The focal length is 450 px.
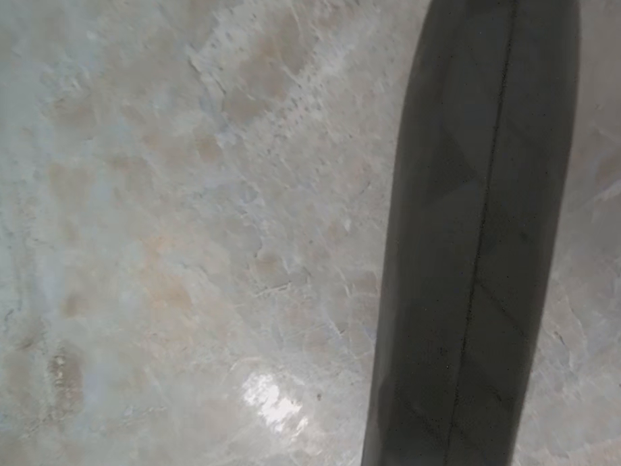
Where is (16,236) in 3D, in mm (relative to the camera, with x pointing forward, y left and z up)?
(172, 89, -3)

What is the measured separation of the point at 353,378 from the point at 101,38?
0.380 ft

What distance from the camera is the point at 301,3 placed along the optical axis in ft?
0.447

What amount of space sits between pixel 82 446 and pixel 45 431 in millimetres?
14

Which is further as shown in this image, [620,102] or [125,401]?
[125,401]

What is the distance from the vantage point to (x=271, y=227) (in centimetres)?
14.6

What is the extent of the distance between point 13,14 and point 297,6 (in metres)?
0.081

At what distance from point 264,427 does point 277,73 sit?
0.103 m

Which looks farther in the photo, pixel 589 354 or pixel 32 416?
pixel 32 416

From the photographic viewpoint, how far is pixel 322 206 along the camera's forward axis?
5.52 inches

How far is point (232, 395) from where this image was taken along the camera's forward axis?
156mm

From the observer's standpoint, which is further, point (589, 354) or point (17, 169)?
point (17, 169)

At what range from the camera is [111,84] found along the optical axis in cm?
15.6

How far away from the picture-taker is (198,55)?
0.147 m

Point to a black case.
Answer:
(468,308)

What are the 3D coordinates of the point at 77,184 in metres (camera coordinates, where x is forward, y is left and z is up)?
(0.164, 0.067, 0.012)

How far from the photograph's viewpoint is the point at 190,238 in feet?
0.506

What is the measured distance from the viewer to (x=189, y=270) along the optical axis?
156mm
